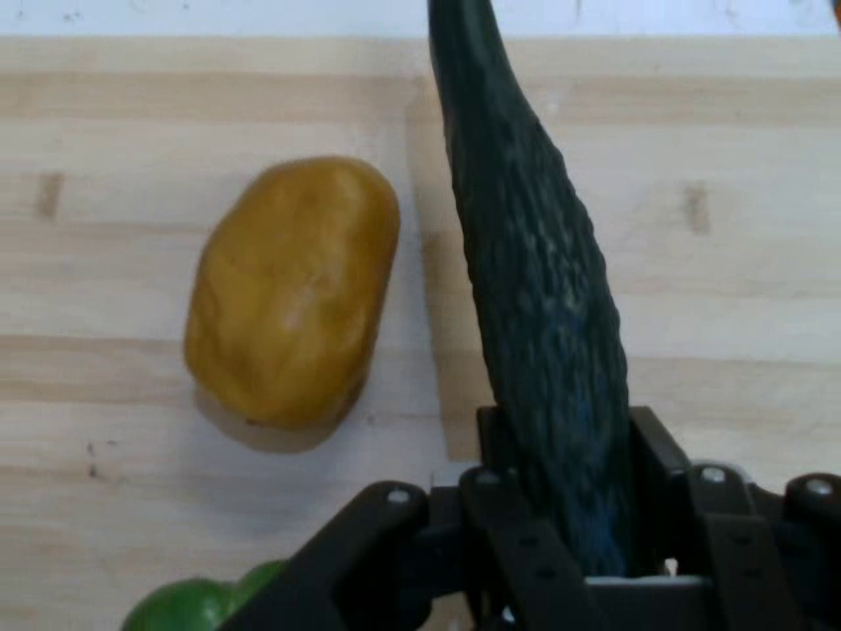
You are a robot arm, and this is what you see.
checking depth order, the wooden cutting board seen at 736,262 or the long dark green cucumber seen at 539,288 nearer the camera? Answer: The long dark green cucumber.
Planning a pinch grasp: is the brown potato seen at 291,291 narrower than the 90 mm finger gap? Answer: Yes.
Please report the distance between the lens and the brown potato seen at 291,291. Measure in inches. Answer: 9.2 in.
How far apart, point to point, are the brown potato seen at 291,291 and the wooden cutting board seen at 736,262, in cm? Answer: 16.0 cm.
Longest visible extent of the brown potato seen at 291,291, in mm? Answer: 87 mm.
